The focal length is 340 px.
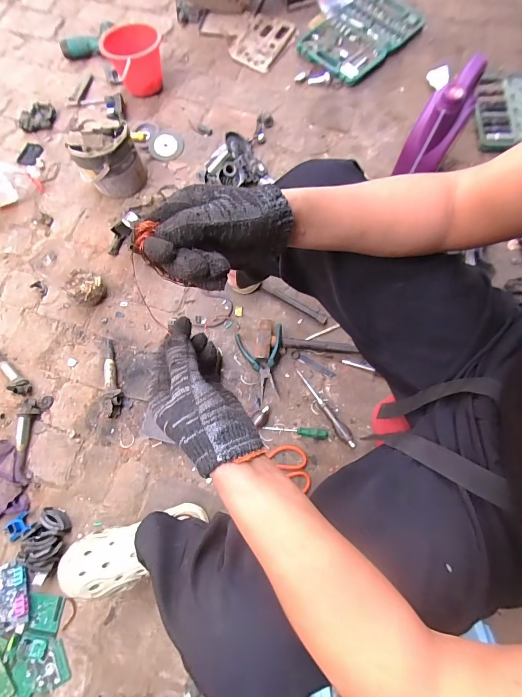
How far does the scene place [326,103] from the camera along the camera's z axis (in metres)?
1.066

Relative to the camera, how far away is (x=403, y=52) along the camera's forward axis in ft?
3.762

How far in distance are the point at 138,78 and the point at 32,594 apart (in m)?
1.297

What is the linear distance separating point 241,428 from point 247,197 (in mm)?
194

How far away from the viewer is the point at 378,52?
1.130 meters

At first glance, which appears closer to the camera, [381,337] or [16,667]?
[381,337]

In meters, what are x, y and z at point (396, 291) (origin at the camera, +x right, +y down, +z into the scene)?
(0.173, -0.072, 0.431)

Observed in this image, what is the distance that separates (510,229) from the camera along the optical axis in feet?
1.078

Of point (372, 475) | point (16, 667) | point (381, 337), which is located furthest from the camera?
point (16, 667)

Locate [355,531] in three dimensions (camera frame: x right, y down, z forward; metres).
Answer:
(0.105, 0.204, 0.376)

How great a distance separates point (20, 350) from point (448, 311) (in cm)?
92.2

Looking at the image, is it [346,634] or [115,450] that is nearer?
[346,634]

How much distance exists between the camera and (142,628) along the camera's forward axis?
26.50 inches

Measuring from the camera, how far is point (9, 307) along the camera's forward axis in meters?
0.856

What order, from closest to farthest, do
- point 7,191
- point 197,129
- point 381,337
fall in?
point 381,337 → point 7,191 → point 197,129

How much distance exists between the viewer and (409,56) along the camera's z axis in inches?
45.00

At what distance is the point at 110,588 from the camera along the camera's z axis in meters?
0.574

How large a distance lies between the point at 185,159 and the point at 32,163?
1.429 feet

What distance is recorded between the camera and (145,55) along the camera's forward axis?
903mm

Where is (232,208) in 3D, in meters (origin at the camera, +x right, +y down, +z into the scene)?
(-0.023, -0.113, 0.273)

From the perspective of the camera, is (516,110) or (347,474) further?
(516,110)

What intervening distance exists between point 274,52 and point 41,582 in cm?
150.6

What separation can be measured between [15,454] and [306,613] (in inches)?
29.96
